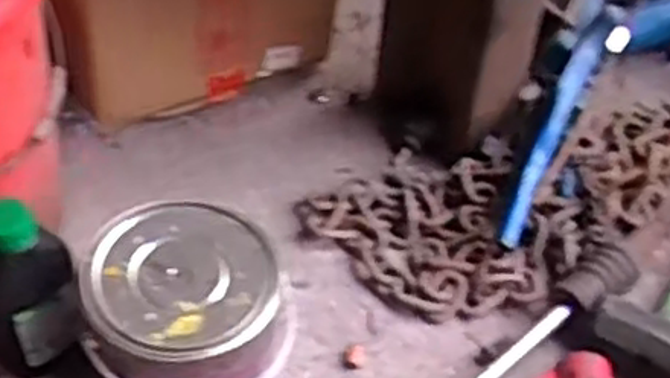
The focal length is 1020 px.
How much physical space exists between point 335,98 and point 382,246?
0.23 metres

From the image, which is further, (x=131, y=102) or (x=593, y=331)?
(x=131, y=102)

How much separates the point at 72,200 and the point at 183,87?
0.17 meters

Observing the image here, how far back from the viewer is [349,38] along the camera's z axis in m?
1.24

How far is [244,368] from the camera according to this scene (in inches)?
30.79

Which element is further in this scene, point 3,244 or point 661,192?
point 661,192

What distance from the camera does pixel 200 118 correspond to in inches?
45.19

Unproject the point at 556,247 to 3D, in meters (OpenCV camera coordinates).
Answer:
(0.221, 0.059, 1.014)

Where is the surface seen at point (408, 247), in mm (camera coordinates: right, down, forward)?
(74, 59, 1024)

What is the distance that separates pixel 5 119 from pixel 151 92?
0.31m

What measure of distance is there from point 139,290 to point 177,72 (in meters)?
0.38

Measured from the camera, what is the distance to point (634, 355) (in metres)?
0.93

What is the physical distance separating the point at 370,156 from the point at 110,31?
30.6cm

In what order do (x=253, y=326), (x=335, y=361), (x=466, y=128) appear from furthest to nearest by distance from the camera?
1. (x=466, y=128)
2. (x=335, y=361)
3. (x=253, y=326)

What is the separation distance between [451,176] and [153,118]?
0.34 meters

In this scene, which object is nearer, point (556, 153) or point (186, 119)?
point (556, 153)

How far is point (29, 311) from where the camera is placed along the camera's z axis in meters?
0.84

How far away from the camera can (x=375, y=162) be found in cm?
110.8

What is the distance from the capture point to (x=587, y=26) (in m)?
1.06

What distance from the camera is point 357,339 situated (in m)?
0.96

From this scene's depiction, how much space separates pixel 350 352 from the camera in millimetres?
938

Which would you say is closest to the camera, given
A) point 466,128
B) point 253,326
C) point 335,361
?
point 253,326

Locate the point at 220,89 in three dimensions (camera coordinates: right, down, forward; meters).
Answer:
(-0.129, -0.112, 1.145)
